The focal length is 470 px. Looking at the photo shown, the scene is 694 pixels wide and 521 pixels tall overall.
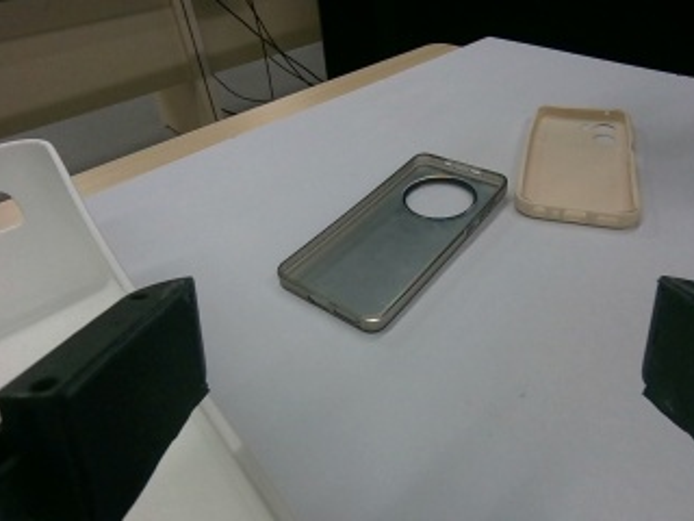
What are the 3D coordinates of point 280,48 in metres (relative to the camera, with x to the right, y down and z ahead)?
(-0.241, -0.785, 1.766)

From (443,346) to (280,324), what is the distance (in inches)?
3.59

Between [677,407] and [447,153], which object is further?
[447,153]

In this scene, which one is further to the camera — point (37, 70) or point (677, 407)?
point (37, 70)

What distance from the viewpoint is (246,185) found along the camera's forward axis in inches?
15.46

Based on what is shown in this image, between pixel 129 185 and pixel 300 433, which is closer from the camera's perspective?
pixel 300 433

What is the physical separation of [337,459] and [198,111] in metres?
1.804

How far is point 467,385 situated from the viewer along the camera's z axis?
223mm

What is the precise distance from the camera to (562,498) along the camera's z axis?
0.585 feet

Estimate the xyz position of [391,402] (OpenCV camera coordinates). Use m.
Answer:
(0.021, 0.067, 0.221)

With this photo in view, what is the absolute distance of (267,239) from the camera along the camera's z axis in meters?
0.332

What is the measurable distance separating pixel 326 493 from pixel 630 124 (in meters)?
0.388

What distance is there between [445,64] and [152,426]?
58.2 centimetres

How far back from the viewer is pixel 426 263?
0.294m

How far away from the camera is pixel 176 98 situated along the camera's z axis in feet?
6.343

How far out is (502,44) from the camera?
1.969 ft

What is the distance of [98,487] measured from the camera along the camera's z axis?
65mm

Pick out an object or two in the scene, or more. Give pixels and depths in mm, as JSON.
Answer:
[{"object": "grey case", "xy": [393, 237], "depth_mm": 319}, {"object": "long white bin", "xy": [1, 250], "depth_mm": 269}, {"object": "beige case", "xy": [580, 166], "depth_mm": 364}]
